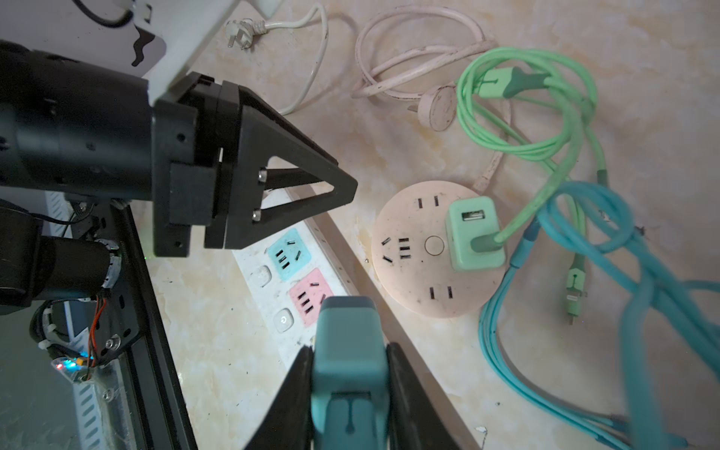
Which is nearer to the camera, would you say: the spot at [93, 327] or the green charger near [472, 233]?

Pretty sure it's the green charger near [472, 233].

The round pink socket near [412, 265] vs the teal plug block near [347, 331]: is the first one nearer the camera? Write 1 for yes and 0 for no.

0

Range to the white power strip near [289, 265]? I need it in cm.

It's roughly 22.4 cm from the lens.

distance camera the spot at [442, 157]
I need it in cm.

Close to 24.0 cm.

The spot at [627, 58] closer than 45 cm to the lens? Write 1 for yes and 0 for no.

1

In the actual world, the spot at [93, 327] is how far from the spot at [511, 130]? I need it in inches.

19.0 in or so.

